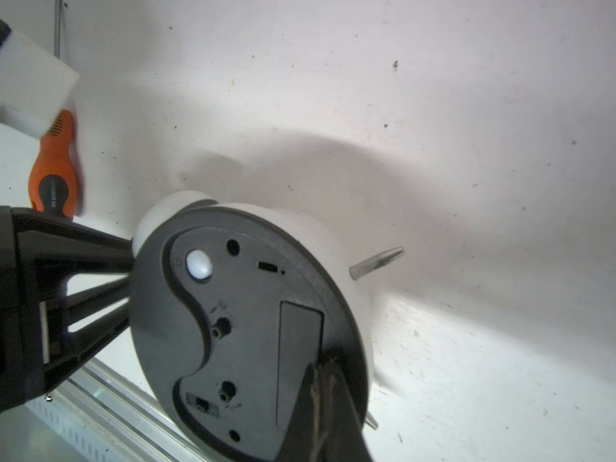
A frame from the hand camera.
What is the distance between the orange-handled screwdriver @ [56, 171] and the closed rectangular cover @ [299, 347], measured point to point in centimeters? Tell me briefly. The straight-line distance between the orange-handled screwdriver @ [56, 171] and the closed rectangular cover @ [299, 347] is 21.9 cm.
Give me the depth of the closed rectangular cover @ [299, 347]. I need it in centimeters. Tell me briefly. The z-distance from the camera to the closed rectangular cover @ [299, 347] is 8.9 cm.
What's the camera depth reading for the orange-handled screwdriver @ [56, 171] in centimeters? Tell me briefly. The camera is separated from the orange-handled screwdriver @ [56, 171] by 19.2 cm.
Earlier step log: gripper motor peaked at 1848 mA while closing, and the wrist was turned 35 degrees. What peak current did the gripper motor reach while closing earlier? The gripper motor peaked at 1848 mA.
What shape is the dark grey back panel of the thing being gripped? The dark grey back panel is round.
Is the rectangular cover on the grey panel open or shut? It's shut.
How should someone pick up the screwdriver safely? Hold it by its orange handle and keep the metal shaft pointed away from people.
